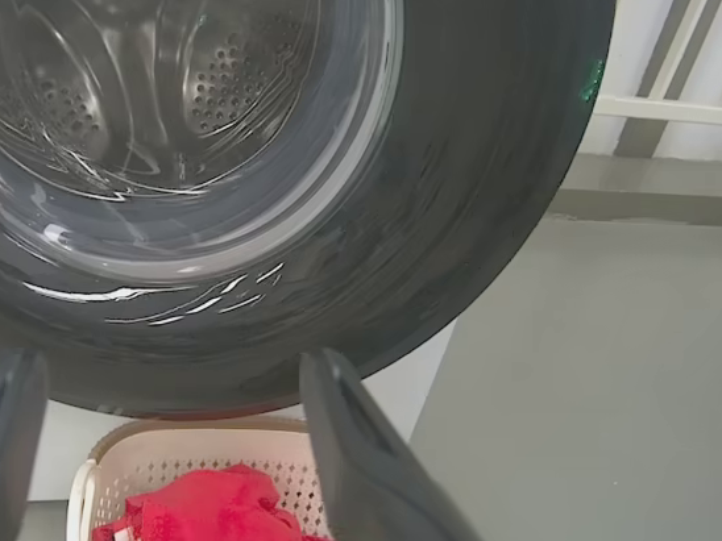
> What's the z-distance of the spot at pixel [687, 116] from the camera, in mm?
1869 millimetres
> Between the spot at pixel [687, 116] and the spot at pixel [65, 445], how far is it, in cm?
176.6 centimetres
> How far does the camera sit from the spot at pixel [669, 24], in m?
1.864 metres
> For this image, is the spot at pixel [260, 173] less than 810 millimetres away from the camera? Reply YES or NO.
YES
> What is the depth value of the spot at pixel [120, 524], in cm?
49.3 centimetres
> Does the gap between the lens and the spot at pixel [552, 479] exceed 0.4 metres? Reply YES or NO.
YES
